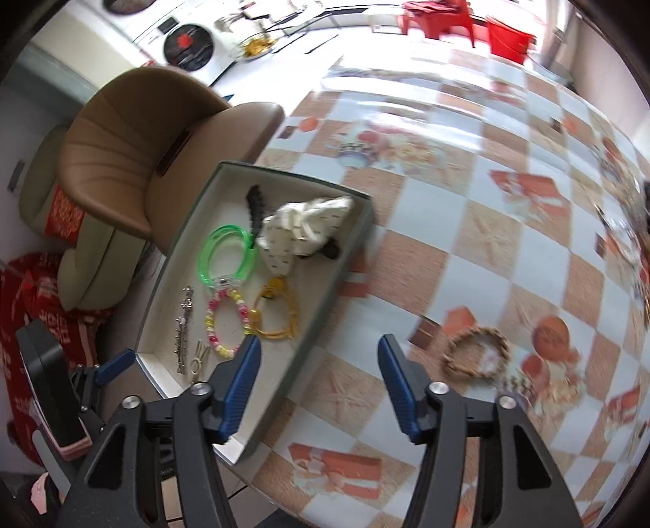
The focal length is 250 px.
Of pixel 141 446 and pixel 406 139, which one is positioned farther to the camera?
pixel 406 139

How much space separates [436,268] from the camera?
0.209 m

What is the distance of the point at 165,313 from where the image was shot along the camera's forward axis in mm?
299

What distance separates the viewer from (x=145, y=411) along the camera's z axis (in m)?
0.065

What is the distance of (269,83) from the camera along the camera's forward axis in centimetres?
130.3

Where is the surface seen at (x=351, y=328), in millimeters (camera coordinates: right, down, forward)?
(30, 47, 224)

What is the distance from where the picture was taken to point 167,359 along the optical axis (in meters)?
0.286

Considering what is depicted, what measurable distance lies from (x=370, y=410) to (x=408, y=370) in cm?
14.1

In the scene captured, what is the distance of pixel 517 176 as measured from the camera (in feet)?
0.635

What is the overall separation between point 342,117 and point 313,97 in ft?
0.261

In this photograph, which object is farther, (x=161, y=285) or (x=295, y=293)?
(x=161, y=285)

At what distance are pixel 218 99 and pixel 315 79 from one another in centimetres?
91.3

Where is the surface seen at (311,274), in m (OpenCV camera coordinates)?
(-0.007, -0.002, 0.243)

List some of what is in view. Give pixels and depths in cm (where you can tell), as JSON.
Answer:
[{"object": "checked tablecloth", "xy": [466, 202], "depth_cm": 21.1}, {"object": "tan braided bracelet", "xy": [475, 353]}]

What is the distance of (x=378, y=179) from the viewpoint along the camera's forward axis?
9.78 inches

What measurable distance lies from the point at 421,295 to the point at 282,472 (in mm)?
233

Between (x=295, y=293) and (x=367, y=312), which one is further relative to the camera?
(x=295, y=293)

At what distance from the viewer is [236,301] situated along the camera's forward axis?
25.3cm
